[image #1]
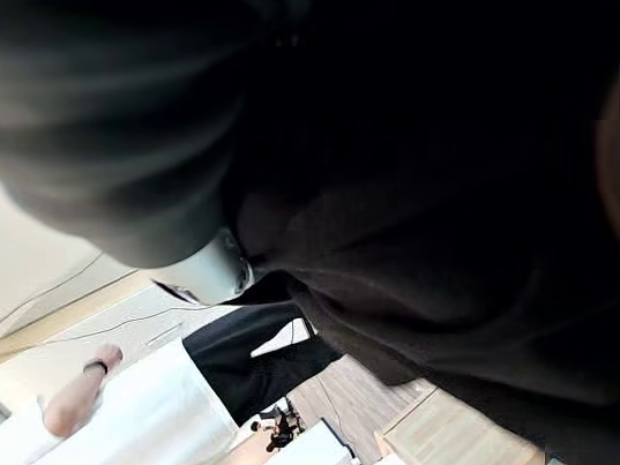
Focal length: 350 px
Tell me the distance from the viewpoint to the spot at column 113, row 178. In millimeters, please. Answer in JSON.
{"estimate_mm": 65}
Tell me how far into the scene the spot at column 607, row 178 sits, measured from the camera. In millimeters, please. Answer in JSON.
{"estimate_mm": 64}
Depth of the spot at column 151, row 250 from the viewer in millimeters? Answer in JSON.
{"estimate_mm": 81}
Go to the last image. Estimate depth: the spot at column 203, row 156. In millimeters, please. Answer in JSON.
{"estimate_mm": 69}
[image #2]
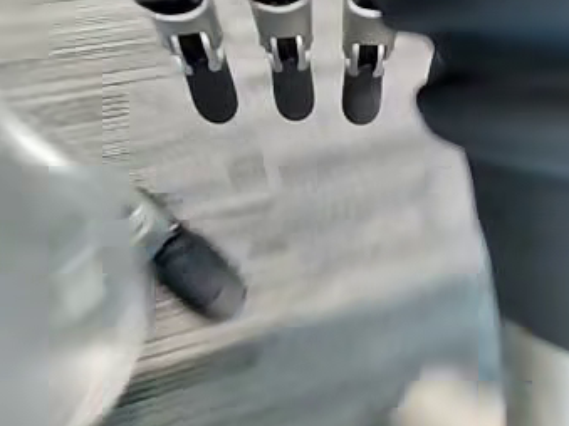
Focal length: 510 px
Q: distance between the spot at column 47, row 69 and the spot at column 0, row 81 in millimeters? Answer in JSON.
{"estimate_mm": 45}
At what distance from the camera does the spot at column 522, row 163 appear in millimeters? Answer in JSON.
{"estimate_mm": 63}
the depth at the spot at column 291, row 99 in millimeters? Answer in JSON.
{"estimate_mm": 213}
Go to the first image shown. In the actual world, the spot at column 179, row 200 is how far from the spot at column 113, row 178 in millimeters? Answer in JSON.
{"estimate_mm": 12}
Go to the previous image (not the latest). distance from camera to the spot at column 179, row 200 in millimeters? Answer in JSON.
{"estimate_mm": 72}
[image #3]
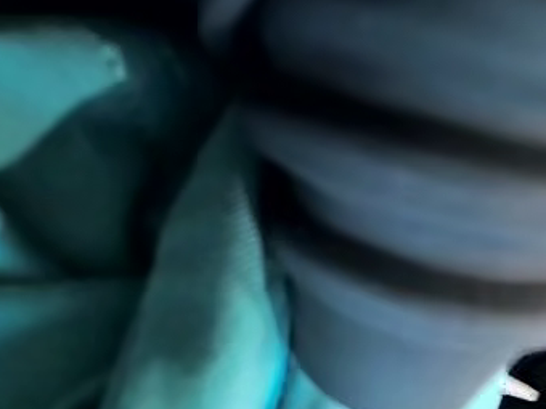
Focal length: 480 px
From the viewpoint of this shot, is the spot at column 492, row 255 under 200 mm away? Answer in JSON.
{"estimate": true}
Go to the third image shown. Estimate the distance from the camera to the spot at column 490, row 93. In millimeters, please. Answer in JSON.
{"estimate_mm": 74}
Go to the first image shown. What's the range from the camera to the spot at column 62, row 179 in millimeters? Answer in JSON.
{"estimate_mm": 64}
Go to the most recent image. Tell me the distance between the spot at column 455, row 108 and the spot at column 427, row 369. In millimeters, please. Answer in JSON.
{"estimate_mm": 43}
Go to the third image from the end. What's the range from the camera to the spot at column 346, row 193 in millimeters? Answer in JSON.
{"estimate_mm": 68}
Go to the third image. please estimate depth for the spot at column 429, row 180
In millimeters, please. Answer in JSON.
{"estimate_mm": 73}
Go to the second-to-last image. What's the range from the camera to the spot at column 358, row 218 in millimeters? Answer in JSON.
{"estimate_mm": 601}
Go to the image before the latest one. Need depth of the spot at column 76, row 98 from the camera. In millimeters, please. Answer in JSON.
{"estimate_mm": 552}
